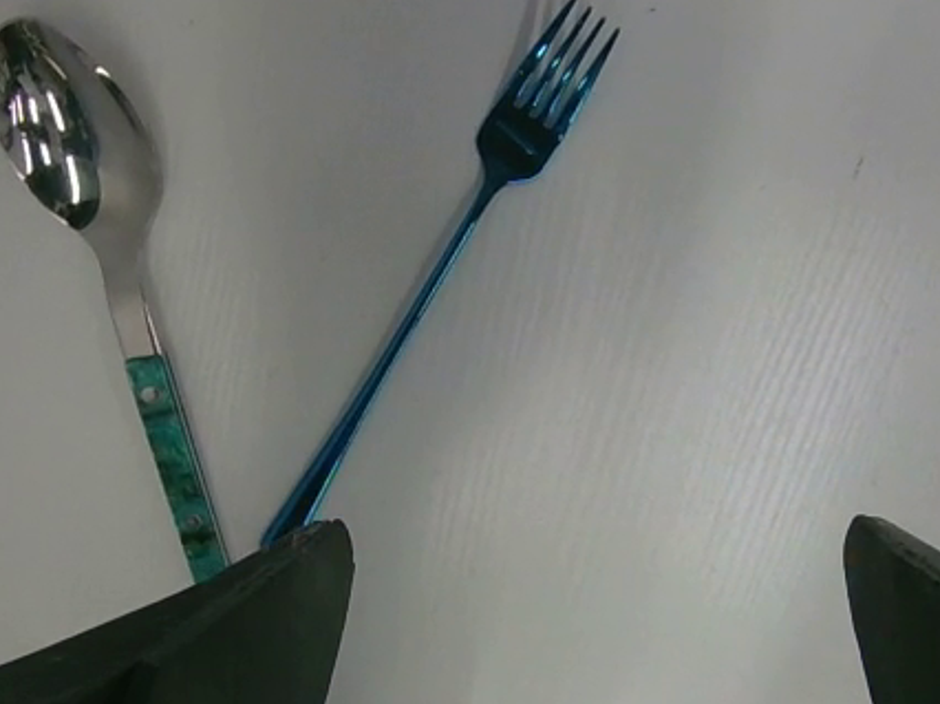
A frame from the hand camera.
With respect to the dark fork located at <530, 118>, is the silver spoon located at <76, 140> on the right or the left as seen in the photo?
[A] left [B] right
[A] left
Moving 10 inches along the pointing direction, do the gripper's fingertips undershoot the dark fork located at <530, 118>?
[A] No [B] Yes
[A] No
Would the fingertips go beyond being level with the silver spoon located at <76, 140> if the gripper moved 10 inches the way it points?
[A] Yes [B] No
[A] Yes
